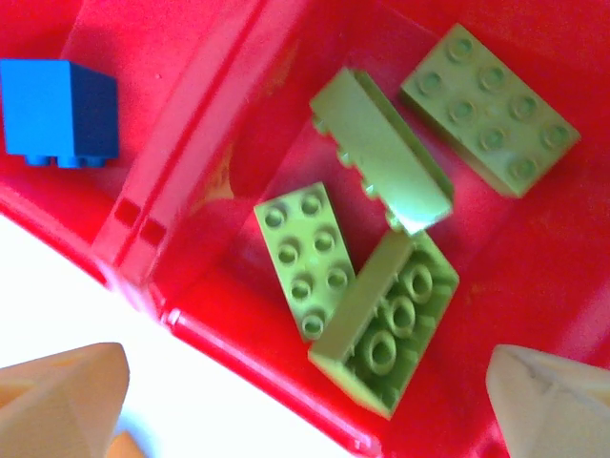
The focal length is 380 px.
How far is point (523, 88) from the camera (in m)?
0.139
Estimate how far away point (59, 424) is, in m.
0.070
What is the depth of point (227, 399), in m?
0.200
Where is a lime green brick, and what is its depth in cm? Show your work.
Location: (372, 345)
Opposite edges: (345, 390), (435, 245)
Size in the image = √((435 - 345)² + (390 - 245)²) = 171 px
Actual size ≈ 6.5 cm
Depth = focal length × actual size / size in the image = 380 × 6.5 / 171 = 14.4 cm
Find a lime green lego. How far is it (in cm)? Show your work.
Location: (505, 131)
Opposite edges: (425, 59), (547, 170)
Size in the image = √((547 - 425)² + (170 - 59)²) = 165 px
Actual size ≈ 6.3 cm
Depth = focal length × actual size / size in the image = 380 × 6.3 / 165 = 14.5 cm
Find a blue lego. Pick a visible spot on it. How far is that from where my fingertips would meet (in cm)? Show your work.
Where the fingertips would meet: pixel (308, 363), depth ≈ 9.4 cm
Blue lego: pixel (60, 109), depth ≈ 15.4 cm
Forward = object depth - fingertip depth = 15.4 - 9.4 = 6.0 cm
Right of the fingertips ≈ -10.2 cm
Down from the fingertips ≈ -8.3 cm
Straight-line distance = √(forward² + right² + down²) = √(6.0² + (-10.2)² + (-8.3)²) = 14.5 cm
